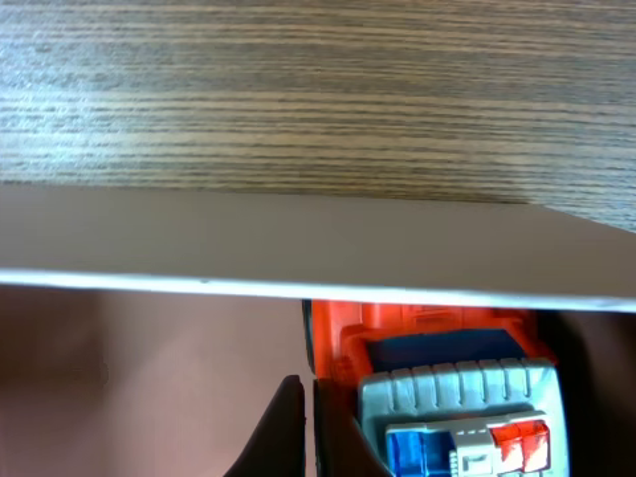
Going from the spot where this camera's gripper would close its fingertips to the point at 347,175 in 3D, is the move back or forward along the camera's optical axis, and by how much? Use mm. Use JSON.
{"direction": "forward", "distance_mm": 45}

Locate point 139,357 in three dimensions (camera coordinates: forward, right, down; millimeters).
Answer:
(154, -64, 43)

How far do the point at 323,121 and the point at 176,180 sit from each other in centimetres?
5.2

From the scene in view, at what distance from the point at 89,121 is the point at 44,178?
0.03 m

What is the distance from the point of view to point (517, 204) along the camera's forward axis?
0.468ft

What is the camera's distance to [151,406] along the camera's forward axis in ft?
0.52

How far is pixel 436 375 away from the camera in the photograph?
9.4 cm

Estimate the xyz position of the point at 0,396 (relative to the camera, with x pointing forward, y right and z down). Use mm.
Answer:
(156, -117, 58)

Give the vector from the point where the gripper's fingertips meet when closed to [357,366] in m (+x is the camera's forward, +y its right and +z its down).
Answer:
(0.004, 0.009, -0.005)

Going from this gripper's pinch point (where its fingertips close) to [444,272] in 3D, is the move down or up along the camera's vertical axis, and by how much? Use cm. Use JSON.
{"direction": "up", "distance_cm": 2.9}

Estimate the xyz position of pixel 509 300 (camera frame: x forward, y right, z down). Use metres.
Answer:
(0.056, 0.025, 0.008)

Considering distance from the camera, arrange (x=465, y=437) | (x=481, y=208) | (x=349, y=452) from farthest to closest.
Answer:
(x=481, y=208) → (x=465, y=437) → (x=349, y=452)

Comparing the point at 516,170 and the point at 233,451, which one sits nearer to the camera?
the point at 516,170

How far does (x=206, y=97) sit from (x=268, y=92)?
0.065 ft

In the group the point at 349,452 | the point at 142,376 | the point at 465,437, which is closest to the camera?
the point at 349,452

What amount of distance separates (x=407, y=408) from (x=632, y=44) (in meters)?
0.13

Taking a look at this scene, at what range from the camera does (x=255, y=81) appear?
13.4 centimetres

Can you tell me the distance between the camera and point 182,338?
152mm

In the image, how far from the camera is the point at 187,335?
0.15 meters

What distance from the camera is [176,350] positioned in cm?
15.3

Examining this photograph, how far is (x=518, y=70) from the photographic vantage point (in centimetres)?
13.4

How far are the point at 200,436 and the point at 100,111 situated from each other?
0.393 ft

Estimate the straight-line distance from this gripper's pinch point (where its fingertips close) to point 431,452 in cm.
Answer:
2.7

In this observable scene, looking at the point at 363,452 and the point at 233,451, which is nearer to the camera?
the point at 363,452

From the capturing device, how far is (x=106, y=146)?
13.8 centimetres

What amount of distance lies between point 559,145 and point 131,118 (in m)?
0.14
